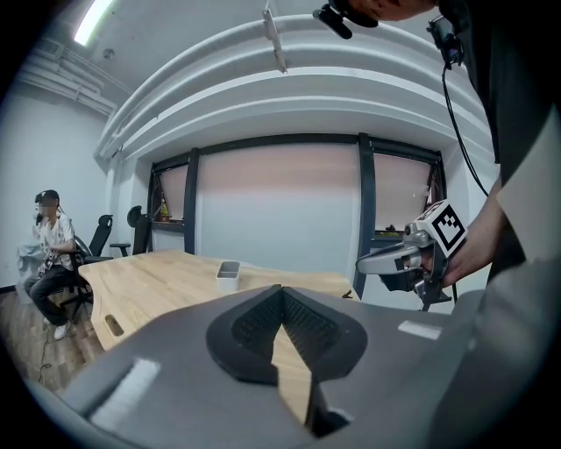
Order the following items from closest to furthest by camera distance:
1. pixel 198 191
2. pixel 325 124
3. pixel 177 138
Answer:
1. pixel 325 124
2. pixel 177 138
3. pixel 198 191

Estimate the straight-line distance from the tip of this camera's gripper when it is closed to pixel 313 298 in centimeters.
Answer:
3.3

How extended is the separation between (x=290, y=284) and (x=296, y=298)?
1.850 ft

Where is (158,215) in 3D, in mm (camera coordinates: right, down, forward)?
(-1948, -117, 1671)

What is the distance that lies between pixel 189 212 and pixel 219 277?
3.744 feet

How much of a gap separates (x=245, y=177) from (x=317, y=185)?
689 millimetres

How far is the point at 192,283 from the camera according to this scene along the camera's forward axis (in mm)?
511

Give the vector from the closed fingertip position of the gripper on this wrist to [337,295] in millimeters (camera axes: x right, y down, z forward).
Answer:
(231, 252, 381)

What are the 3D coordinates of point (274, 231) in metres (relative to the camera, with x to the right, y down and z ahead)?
(-0.049, 0.084, 1.191)

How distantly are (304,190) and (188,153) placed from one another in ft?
4.846

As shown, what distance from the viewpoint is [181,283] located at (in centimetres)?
49.4

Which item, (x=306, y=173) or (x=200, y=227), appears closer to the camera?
(x=306, y=173)

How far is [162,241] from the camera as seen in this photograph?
155.5 centimetres

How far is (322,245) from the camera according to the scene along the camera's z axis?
1109mm

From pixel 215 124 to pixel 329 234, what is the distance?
53.71 inches

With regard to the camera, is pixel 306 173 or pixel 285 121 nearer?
pixel 285 121

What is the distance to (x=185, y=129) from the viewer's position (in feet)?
3.239

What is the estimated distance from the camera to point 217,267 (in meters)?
0.735

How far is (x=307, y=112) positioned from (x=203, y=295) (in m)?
1.239

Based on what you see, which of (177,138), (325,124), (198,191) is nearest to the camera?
(325,124)

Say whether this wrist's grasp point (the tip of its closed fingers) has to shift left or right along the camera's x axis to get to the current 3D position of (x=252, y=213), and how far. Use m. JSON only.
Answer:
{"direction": "left", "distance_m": 0.276}

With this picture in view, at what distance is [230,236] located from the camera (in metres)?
1.293

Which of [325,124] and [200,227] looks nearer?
[325,124]

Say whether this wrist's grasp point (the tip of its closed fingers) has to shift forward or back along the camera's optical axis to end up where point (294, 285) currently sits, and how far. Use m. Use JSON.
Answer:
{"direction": "forward", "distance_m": 0.476}

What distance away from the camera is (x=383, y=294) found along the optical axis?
0.963 meters

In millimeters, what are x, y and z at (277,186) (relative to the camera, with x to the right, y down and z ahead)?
(-26, -331, 1179)

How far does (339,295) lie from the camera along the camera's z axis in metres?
0.486
